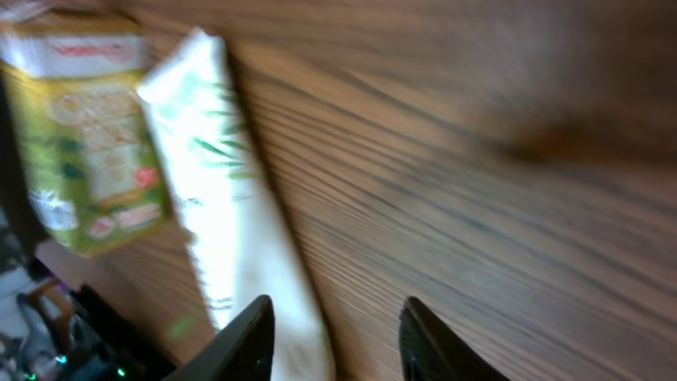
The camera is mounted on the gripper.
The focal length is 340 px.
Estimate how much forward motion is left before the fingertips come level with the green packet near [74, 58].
98 millimetres
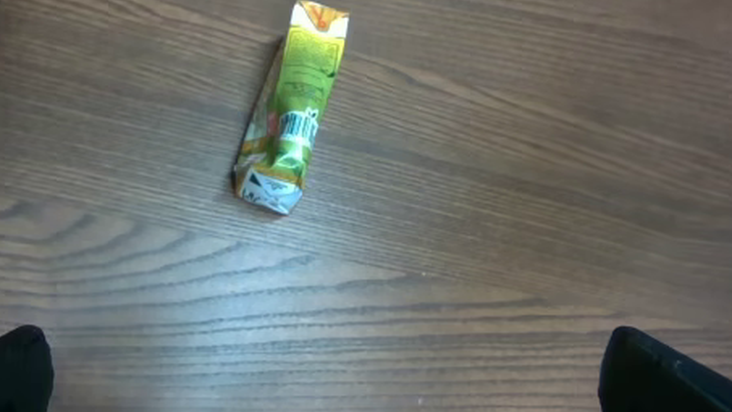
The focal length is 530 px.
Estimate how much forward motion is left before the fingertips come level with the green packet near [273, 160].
209 millimetres
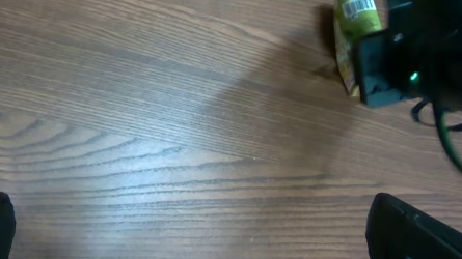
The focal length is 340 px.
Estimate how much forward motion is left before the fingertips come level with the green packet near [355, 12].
324 millimetres
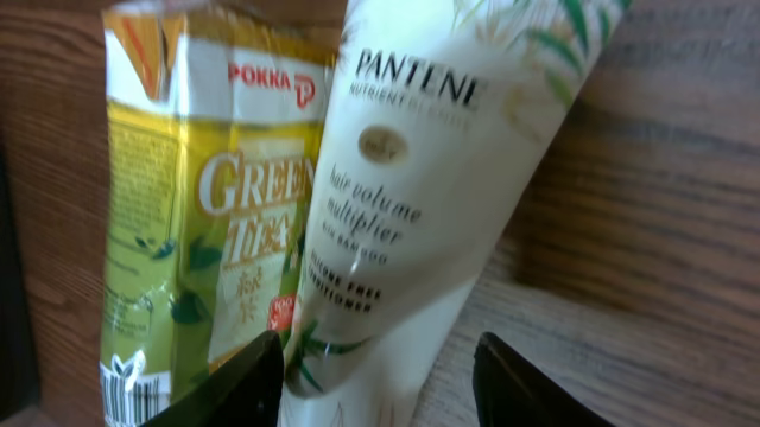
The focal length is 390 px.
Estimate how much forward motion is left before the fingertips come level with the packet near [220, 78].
22 millimetres
